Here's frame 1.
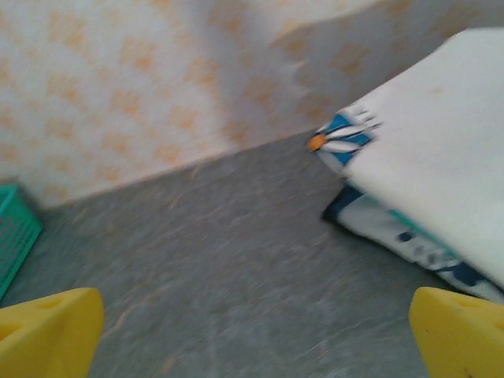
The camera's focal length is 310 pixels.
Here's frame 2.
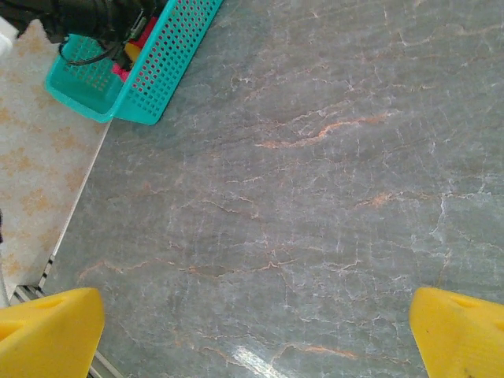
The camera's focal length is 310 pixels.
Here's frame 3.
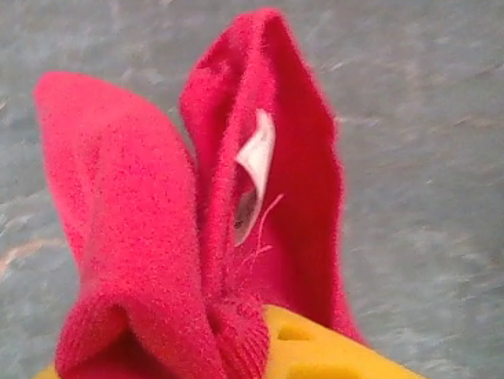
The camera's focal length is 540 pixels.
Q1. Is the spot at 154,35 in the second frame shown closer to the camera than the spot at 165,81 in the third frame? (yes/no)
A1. No

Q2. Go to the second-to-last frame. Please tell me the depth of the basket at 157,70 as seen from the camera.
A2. 495 mm

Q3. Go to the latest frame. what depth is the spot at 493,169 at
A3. 345 mm

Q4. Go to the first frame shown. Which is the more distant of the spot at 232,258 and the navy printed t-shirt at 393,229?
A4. The spot at 232,258

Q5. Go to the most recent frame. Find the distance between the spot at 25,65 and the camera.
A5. 332 mm

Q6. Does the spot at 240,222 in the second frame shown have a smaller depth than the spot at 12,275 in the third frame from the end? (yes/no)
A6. Yes

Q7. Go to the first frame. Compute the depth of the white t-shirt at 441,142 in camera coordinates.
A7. 234 mm

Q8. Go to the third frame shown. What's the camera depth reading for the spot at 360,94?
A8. 346 mm

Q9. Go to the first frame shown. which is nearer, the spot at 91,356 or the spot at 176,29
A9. The spot at 91,356

